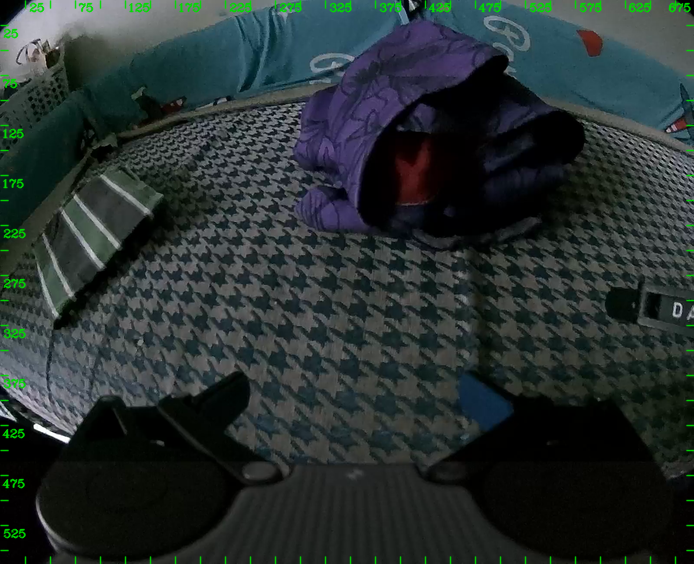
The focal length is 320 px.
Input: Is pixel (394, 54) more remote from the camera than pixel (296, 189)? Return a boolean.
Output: False
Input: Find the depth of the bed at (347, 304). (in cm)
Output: Looks like 22.4cm.
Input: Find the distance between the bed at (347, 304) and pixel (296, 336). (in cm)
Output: 4.2cm or so.
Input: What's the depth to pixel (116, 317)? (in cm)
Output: It's roughly 23.6cm from the lens.
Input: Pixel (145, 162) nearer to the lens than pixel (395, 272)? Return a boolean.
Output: False
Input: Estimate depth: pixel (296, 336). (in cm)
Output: 21.4cm from the camera.
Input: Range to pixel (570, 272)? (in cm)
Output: 22.0cm.
